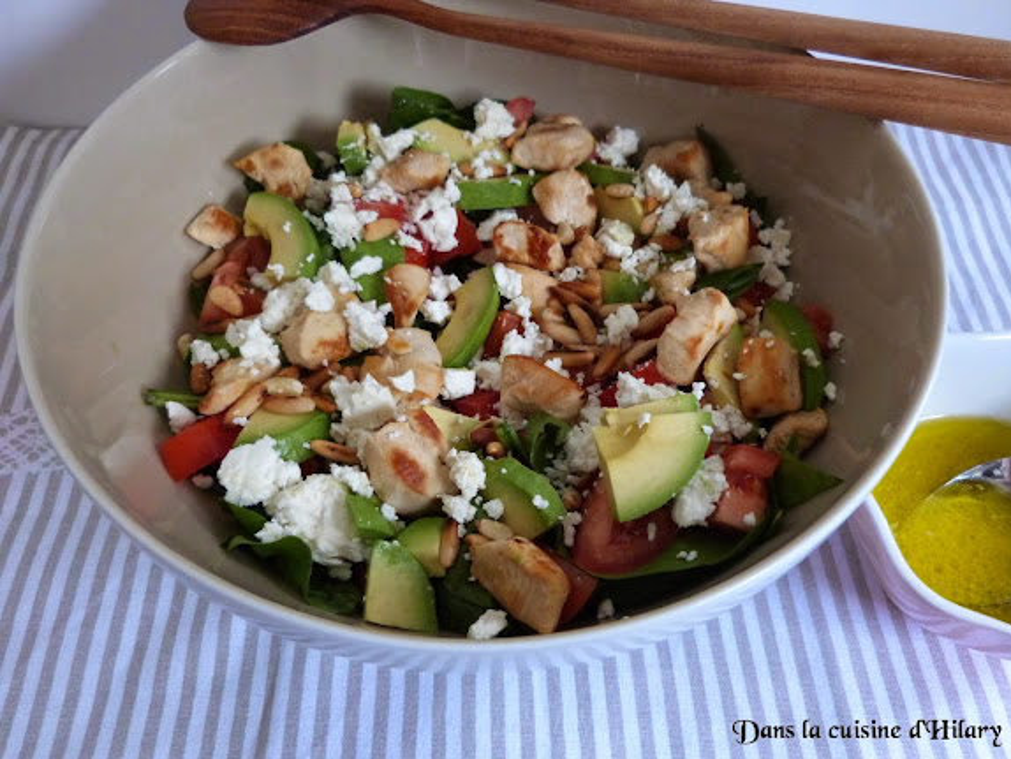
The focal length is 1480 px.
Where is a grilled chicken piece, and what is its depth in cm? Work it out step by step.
Location: (409, 464)
Edges: (407, 412), (416, 513)
Apparent size = √((416 − 407)² + (513 − 412)²) = 101 px
Real size ≈ 3.0 cm
Depth = focal length × real size / apparent size = 1480 × 3.0 / 101 = 44.0 cm
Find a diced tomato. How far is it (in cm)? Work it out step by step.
Location: (617, 536)
Edges: (576, 536), (675, 534)
Apparent size = √((675 − 576)² + (536 − 534)²) = 99 px
Real size ≈ 2.9 cm
Depth = focal length × real size / apparent size = 1480 × 2.9 / 99 = 43.4 cm
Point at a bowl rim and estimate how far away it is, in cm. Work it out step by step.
Location: (416, 640)
Edges: (36, 407), (860, 499)
Apparent size = √((860 − 36)² + (499 − 407)²) = 829 px
Real size ≈ 22.2 cm
Depth = focal length × real size / apparent size = 1480 × 22.2 / 829 = 39.6 cm
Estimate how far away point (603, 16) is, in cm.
52.0
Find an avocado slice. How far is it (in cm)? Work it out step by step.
Location: (800, 342)
Edges: (774, 300), (821, 402)
Apparent size = √((821 − 774)² + (402 − 300)²) = 112 px
Real size ≈ 3.7 cm
Depth = focal length × real size / apparent size = 1480 × 3.7 / 112 = 48.9 cm
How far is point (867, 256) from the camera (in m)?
0.486
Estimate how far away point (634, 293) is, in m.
0.509
